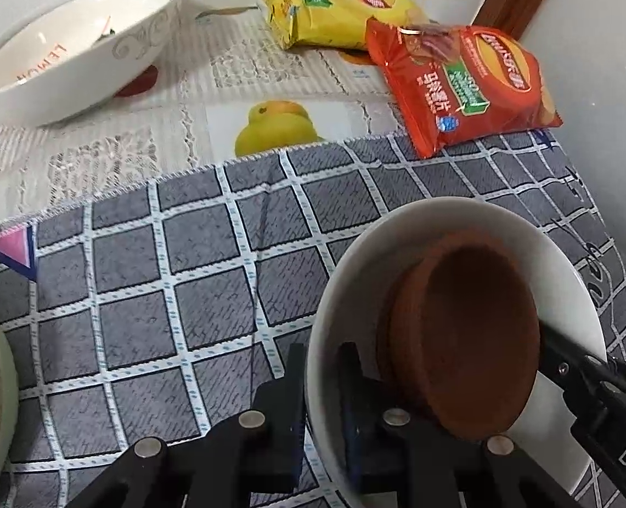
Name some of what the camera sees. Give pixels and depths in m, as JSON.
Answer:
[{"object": "brown dish", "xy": [468, 342], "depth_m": 0.114}]

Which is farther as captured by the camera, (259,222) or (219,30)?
(219,30)

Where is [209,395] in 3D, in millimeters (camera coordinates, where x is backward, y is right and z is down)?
(-138, -47, 63)

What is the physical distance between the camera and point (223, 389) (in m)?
0.14

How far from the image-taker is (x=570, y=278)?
11.1cm

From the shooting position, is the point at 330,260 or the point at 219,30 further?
the point at 219,30

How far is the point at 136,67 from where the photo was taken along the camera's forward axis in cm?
18.4

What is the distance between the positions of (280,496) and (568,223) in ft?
0.94

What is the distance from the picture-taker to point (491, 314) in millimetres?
114

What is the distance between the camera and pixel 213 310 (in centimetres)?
15.5

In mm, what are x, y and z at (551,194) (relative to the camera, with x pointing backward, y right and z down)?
(-238, 207, -54)

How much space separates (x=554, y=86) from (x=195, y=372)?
0.55m

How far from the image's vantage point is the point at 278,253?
0.567 feet

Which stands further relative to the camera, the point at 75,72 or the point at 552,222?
the point at 552,222

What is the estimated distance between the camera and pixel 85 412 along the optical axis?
0.12m

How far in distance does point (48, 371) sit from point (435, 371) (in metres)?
0.18

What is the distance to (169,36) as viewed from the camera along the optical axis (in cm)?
20.2

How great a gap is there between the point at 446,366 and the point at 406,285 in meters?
0.04
